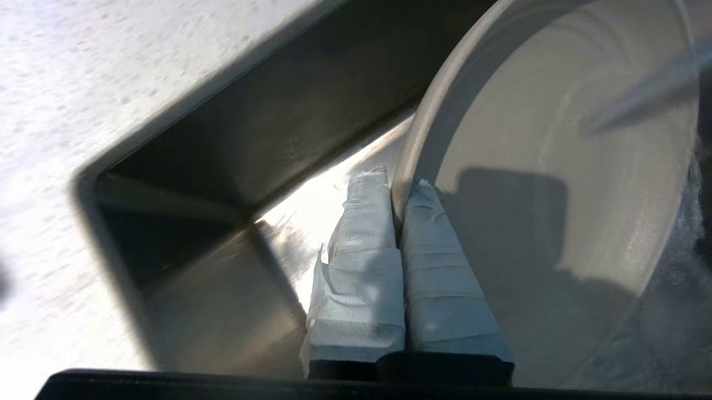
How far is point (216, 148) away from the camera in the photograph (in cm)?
26.8

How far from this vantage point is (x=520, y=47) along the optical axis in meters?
0.13

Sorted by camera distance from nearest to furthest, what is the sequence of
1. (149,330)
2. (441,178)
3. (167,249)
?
(441,178) → (149,330) → (167,249)

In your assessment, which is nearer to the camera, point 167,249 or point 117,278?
point 117,278

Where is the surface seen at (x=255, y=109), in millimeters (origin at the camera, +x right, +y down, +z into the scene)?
(-74, -66, 255)

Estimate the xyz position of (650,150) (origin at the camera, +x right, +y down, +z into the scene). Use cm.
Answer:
(14.8, -2.6, 17.9)

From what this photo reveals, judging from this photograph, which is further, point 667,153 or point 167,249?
point 167,249

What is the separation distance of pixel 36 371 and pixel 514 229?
0.904 ft

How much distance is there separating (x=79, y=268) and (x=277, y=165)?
0.18 metres

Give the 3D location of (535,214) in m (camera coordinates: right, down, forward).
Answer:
(0.083, 0.006, 0.167)

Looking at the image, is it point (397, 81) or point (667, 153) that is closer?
point (667, 153)

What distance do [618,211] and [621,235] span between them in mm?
13

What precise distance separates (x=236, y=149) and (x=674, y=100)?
273 millimetres

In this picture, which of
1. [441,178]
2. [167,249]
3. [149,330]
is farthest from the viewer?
[167,249]

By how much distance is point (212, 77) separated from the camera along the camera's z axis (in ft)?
0.69

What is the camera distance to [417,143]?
0.360ft

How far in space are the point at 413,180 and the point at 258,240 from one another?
1.079ft

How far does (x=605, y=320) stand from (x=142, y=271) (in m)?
0.28

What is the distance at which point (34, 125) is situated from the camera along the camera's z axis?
0.23 metres

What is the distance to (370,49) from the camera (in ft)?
0.88

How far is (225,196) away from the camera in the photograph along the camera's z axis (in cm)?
34.4

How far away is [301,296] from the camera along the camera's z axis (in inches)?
15.82

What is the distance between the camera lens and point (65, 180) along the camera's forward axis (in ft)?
0.71
